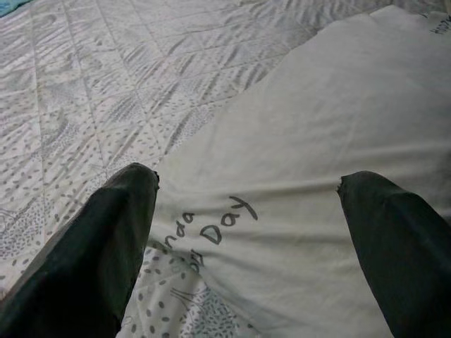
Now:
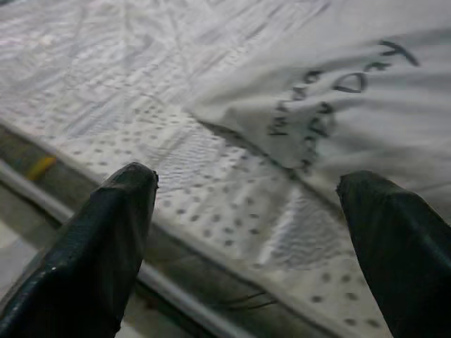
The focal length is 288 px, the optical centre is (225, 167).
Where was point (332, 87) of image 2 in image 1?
[200, 234]
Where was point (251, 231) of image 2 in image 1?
[163, 334]
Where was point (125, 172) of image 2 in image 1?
on the gripper
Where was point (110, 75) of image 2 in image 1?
[26, 173]
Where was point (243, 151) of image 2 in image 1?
[155, 251]
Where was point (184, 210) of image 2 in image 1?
hidden
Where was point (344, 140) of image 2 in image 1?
[213, 278]
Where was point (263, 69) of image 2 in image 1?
hidden
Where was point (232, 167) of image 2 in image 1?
[145, 271]
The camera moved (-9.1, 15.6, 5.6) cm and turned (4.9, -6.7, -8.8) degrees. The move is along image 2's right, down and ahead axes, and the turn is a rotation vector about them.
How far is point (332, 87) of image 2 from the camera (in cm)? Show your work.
Same point in image 1: (200, 234)
Lens distortion: small
Corrected for the turn = (200, 234) rotated by (-4.9, 6.7, 8.8) degrees = (221, 258)
Disparity in y = 258 - 87 = 171 px
Pixels from centre = 258 - 167 = 91 px
Depth = (focal length * move down - pixels from centre * move ahead) / disparity = (288 * 15.6 - 91 * 5.6) / 171 = (4492.8 - 509.6) / 171 = 3983.2 / 171 = 23.3 cm
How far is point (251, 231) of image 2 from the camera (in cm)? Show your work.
Same point in image 1: (163, 334)
Lens distortion: small
Corrected for the turn = (163, 334) rotated by (-4.9, 6.7, 8.8) degrees = (168, 355)
Disparity in y = 355 - 231 = 124 px
Pixels from centre = 355 - 167 = 188 px
Depth = (focal length * move down - pixels from centre * move ahead) / disparity = (288 * 15.6 - 188 * 5.6) / 124 = (4492.8 - 1052.8) / 124 = 3440 / 124 = 27.7 cm
